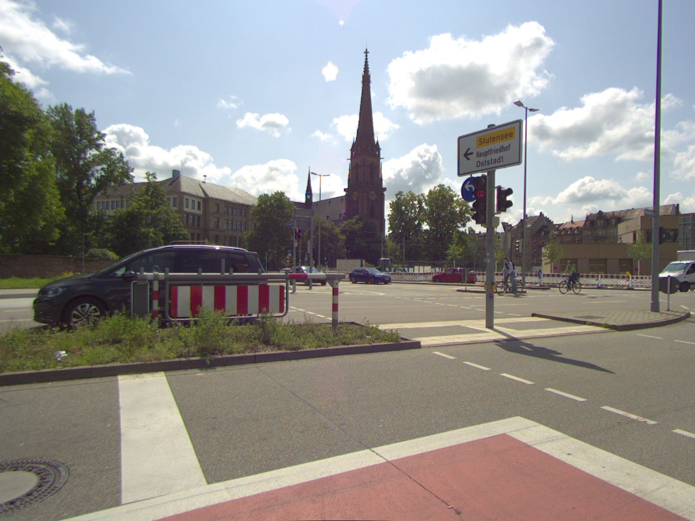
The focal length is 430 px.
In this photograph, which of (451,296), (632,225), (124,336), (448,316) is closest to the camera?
(124,336)

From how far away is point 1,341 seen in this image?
5840mm

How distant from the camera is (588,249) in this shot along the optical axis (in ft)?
164

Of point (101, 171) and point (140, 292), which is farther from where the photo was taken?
point (101, 171)

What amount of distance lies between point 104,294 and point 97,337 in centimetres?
186

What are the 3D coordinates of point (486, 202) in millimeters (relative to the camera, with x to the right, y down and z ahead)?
(3265, -1313, 10060)

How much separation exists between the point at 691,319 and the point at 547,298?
6080mm

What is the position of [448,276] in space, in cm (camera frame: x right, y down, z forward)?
(901, 142, 3825)

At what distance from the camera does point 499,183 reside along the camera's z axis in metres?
9.98

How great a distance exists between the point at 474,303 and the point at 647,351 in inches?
290

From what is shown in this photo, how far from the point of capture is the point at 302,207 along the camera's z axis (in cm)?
2915

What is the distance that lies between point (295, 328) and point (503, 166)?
5.79 metres

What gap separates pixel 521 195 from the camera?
30.2 meters

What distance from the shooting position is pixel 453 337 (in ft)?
26.6

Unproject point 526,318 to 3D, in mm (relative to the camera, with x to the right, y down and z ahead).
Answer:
(4632, 1447, 11117)

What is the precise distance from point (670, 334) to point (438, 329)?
16.7 ft

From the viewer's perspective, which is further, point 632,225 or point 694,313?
point 632,225

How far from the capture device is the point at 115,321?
263 inches

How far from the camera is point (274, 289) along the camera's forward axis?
315 inches

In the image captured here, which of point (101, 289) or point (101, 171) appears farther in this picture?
point (101, 171)

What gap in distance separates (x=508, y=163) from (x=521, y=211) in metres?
22.3

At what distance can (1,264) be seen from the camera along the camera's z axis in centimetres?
3729

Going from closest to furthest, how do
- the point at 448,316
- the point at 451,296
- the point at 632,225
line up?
the point at 448,316 < the point at 451,296 < the point at 632,225
